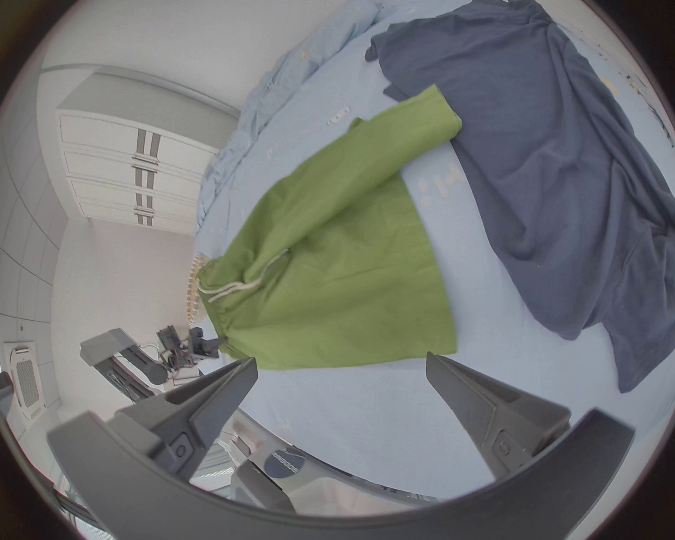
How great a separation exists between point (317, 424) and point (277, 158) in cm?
54.3

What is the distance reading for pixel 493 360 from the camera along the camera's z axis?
0.361ft

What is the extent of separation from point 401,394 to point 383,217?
0.601 feet

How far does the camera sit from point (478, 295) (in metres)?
0.127

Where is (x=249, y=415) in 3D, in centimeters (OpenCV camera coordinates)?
(-21.8, 36.3, 35.5)

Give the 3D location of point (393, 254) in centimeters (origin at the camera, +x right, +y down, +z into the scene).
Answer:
(5.6, -1.5, 17.7)

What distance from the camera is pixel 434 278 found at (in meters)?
0.150

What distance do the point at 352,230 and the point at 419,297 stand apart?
10.4 cm

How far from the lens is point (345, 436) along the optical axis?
0.610ft

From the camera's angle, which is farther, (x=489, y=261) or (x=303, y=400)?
(x=303, y=400)

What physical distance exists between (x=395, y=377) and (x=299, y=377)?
6.27 inches

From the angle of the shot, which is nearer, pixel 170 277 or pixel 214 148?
pixel 214 148

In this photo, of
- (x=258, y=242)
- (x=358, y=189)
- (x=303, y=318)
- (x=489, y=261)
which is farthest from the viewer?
(x=258, y=242)

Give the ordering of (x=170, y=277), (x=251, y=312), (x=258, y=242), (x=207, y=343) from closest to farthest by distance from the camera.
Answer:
1. (x=258, y=242)
2. (x=251, y=312)
3. (x=207, y=343)
4. (x=170, y=277)

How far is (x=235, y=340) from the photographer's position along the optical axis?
1.139 feet

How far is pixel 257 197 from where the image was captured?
43.4 cm

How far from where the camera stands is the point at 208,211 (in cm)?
95.4

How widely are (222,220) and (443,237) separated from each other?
0.757 metres

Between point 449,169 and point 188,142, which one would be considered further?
point 188,142

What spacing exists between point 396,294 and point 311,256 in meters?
0.130

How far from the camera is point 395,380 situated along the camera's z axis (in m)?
0.162

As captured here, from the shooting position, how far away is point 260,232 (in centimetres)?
27.6

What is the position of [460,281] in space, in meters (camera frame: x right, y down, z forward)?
(0.105, 0.010, 0.138)
